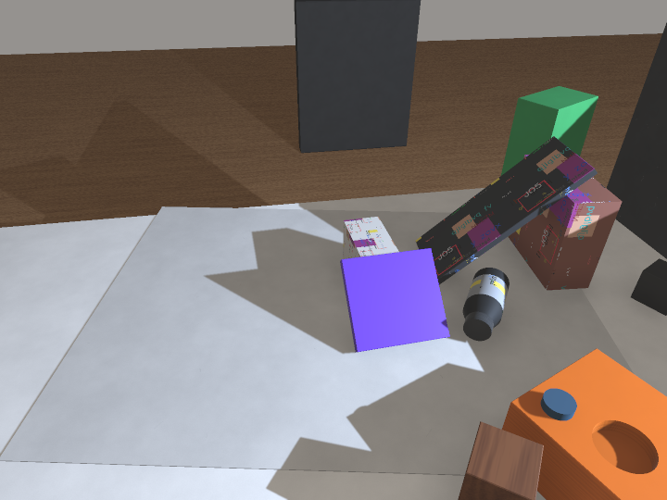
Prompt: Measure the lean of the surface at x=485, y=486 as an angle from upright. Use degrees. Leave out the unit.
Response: 1

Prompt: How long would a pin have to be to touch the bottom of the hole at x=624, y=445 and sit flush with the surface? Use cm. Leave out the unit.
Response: 1.3

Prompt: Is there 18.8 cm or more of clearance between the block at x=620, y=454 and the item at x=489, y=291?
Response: nope

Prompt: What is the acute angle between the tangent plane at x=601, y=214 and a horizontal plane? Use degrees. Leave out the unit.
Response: 90

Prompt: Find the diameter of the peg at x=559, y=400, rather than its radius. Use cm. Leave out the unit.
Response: 2.5

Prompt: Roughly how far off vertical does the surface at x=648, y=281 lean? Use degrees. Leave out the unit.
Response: 0

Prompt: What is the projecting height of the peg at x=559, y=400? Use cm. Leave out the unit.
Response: 0.8

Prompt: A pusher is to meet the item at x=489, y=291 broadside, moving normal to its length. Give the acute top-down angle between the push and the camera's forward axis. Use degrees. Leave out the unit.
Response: 66

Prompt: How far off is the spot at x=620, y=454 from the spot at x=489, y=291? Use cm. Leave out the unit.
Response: 20.9

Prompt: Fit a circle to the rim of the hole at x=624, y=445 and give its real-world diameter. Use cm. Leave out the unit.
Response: 4.4

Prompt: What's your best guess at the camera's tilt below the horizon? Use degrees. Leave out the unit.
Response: 35

